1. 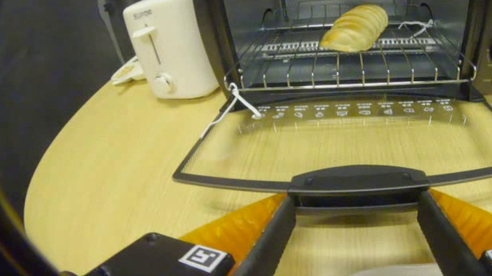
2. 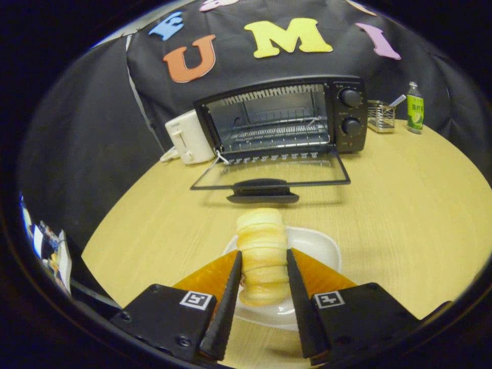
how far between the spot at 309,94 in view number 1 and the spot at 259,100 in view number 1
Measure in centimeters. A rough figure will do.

approx 5 centimetres

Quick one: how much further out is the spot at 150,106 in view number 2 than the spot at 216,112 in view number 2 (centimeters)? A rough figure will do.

Estimated 42 centimetres.

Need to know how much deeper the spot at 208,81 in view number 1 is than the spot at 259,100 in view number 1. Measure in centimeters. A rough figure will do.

Estimated 6 centimetres.

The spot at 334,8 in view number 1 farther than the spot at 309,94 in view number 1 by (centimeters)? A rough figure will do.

By about 10 centimetres.

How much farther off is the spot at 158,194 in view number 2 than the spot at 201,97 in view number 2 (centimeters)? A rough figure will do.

Something like 12 centimetres.

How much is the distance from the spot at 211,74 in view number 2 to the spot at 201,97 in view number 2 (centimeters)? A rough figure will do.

Straight line: 50 centimetres.

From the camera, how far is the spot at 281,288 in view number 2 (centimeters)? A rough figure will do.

It's roughly 10 centimetres from the lens.

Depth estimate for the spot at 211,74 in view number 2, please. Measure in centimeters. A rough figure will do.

About 59 centimetres.

